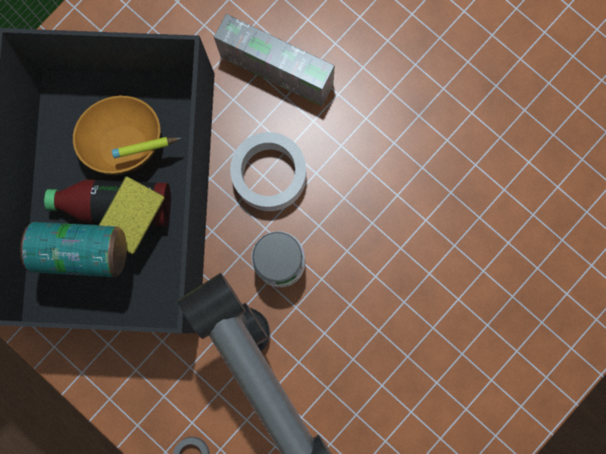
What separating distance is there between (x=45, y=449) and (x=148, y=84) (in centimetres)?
116.6

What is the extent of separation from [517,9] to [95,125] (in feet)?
2.103

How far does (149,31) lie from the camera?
132.1cm

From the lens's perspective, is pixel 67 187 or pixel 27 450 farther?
pixel 27 450

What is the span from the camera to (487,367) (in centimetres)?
125.5

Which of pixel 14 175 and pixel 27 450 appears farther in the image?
pixel 27 450

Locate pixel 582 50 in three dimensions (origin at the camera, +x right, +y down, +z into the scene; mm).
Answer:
(409, -259, 1307)

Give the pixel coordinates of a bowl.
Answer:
(115, 132)

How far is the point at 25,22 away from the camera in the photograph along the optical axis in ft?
6.706

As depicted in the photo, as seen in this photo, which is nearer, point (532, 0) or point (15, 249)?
point (15, 249)

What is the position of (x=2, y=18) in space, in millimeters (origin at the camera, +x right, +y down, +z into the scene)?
(-658, -457, 1955)

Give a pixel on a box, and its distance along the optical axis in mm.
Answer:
(274,60), 1218 mm

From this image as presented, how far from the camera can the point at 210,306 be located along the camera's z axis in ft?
3.292

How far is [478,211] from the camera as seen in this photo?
4.205 feet

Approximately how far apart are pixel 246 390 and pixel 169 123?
453 mm

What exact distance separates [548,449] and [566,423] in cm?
7.6

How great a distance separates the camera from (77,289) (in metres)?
1.275

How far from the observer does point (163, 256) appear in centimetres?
127.8

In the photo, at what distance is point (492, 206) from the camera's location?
4.207ft
